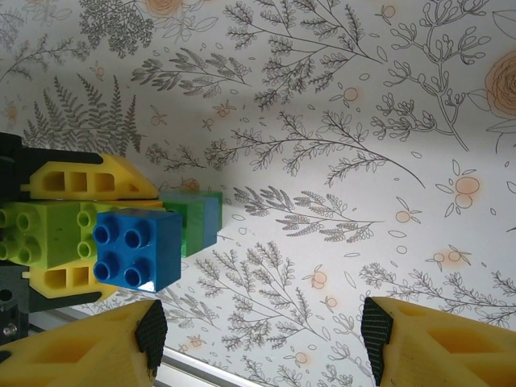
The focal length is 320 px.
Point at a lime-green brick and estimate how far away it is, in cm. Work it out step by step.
Pixel: (42, 233)
Endpoints: (40, 202), (40, 268)
Size in the image = 268 − 202 = 66 px
Actual size ≈ 3.2 cm
Distance from the camera = focal length × actual size / size in the image = 320 × 3.2 / 66 = 15.5 cm
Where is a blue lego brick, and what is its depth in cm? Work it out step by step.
Pixel: (139, 241)
Endpoints: (96, 249), (181, 251)
Size in the image = √((181 − 96)² + (251 − 249)²) = 85 px
Actual size ≈ 3.7 cm
Distance from the camera = focal length × actual size / size in the image = 320 × 3.7 / 85 = 13.9 cm
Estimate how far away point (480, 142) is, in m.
0.191
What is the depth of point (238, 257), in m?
0.256
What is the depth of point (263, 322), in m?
0.255
